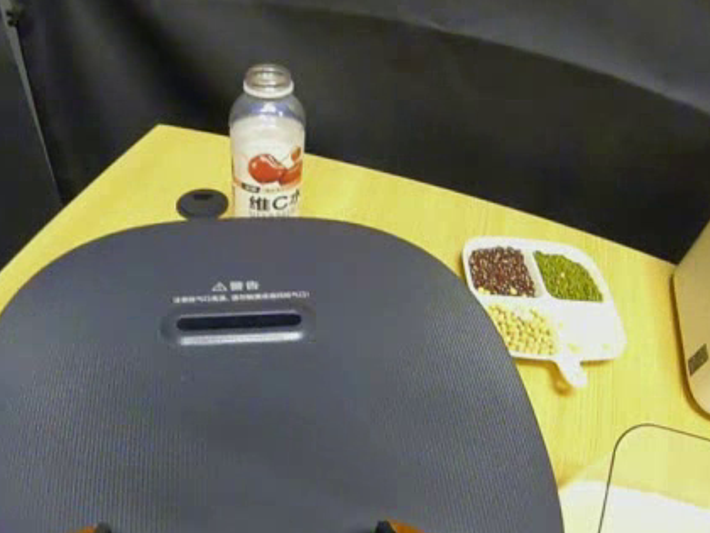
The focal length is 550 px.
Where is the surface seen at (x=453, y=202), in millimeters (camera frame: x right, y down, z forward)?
(104, -76, 556)

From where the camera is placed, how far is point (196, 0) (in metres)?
0.568

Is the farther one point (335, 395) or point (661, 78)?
point (661, 78)

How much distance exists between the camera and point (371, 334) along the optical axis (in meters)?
0.189

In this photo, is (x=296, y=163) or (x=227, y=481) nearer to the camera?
(x=227, y=481)

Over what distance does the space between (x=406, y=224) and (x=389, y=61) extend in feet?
0.746

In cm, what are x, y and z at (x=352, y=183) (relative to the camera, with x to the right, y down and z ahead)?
(-0.1, -9.7, 55.5)

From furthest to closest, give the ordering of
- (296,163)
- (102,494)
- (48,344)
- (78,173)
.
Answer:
1. (78,173)
2. (296,163)
3. (48,344)
4. (102,494)

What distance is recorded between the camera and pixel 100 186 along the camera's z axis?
0.513 metres

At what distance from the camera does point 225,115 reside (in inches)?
25.69

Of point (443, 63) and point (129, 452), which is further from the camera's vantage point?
point (443, 63)

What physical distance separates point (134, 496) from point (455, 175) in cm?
59.4

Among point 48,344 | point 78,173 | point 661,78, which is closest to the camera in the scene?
point 48,344

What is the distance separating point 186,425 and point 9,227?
851 mm

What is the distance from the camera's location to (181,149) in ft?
1.904

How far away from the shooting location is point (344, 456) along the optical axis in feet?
0.507

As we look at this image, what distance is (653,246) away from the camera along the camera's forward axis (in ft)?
2.149

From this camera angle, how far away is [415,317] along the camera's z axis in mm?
197

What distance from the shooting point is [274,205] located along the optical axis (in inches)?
16.45

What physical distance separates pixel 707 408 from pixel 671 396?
37 millimetres

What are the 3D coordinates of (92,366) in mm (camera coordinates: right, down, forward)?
(-87, 38, 162)

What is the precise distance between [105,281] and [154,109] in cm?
59.5

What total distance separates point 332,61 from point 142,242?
1.540ft
